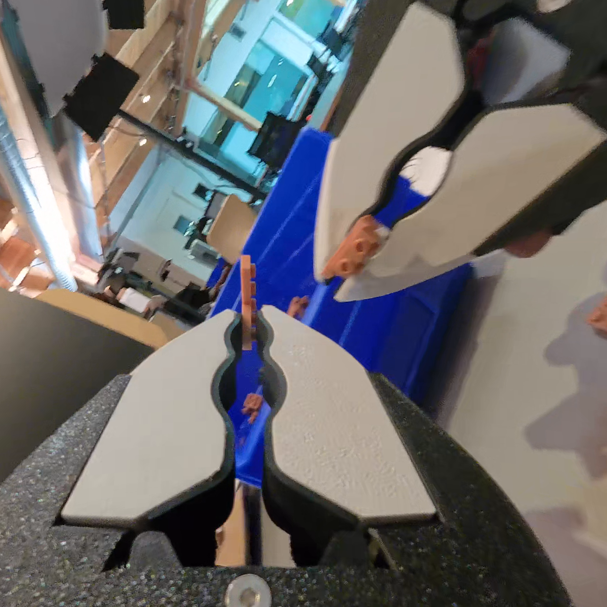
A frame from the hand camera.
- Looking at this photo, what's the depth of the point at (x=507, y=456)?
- Around 19.1 centimetres.
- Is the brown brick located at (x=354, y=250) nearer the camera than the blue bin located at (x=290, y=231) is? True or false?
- true
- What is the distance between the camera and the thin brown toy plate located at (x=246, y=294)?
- Estimated at 13.6 centimetres.
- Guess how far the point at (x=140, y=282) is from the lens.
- Maybe 165.7 centimetres.
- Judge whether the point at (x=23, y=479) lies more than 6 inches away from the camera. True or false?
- false
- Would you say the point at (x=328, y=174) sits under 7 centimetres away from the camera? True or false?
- false
